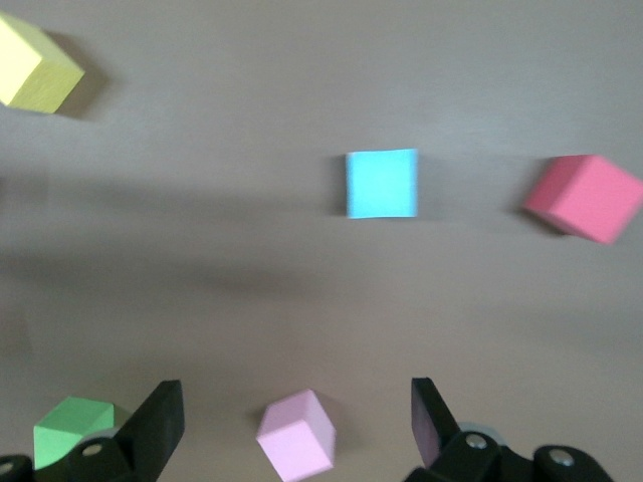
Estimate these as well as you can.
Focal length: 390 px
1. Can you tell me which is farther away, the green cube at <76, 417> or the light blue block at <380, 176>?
the green cube
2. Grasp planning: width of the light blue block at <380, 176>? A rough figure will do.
6 centimetres
